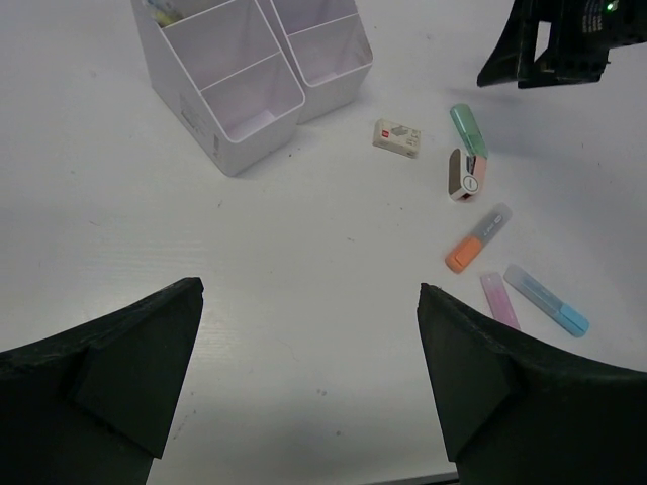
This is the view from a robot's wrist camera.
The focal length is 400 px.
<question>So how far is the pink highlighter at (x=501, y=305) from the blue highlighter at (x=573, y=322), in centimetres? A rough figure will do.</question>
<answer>9cm.</answer>
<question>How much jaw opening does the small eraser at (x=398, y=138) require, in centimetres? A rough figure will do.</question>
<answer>3cm.</answer>
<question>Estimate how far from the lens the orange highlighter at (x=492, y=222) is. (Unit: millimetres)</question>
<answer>477mm.</answer>
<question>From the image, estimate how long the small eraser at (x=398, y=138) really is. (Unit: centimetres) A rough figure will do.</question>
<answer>6cm.</answer>
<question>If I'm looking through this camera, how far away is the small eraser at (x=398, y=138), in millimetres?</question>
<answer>473mm.</answer>
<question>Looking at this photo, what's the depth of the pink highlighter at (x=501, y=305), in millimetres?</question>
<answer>455mm.</answer>
